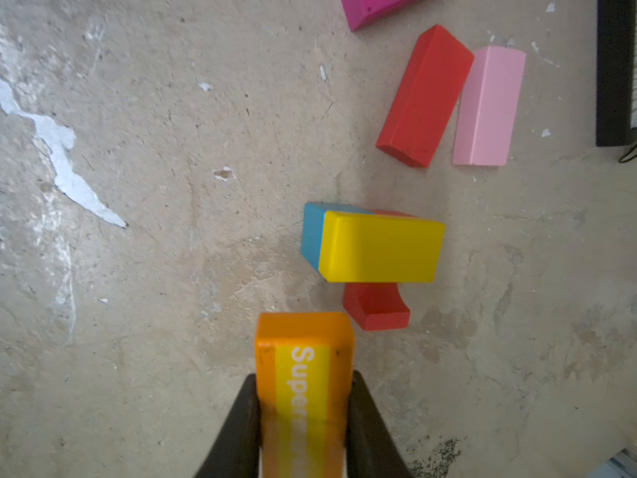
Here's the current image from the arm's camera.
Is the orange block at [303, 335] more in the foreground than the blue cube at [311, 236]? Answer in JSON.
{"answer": true}
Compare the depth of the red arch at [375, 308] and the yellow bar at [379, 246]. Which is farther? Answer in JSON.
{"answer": "red arch"}
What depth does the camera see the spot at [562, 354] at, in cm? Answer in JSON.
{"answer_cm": 28.6}
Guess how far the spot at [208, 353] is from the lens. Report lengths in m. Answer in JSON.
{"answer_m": 0.153}
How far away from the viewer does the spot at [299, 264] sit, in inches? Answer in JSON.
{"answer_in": 6.3}
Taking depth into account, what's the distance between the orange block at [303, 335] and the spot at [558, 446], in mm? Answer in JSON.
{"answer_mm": 426}
